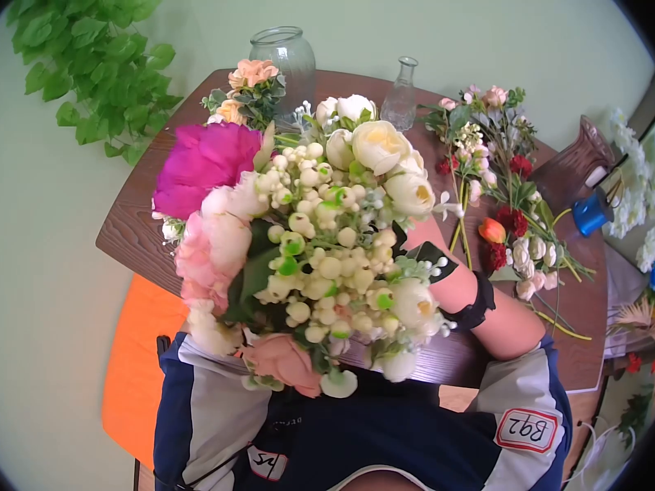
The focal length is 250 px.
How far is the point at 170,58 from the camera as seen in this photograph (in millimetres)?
407

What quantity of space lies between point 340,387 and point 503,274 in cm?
32.0

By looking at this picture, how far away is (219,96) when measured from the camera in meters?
0.286

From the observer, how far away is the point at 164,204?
16.5cm

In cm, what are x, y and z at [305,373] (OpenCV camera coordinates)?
(-1.2, 7.4, 13.1)

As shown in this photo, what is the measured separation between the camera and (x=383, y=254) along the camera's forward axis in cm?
12.9

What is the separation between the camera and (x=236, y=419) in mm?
207

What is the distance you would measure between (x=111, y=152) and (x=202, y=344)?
0.612 meters

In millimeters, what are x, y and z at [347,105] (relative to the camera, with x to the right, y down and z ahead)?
(15, -94, 149)

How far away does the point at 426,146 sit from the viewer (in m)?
0.434

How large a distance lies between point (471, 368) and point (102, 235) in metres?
0.739

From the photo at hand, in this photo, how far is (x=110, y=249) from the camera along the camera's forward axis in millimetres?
370

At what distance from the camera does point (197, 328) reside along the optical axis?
13.4cm

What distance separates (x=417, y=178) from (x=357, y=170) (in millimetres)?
42

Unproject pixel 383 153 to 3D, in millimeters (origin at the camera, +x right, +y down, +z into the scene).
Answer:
(28, -46, 118)

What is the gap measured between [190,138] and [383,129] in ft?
0.439

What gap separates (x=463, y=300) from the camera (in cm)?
22.9
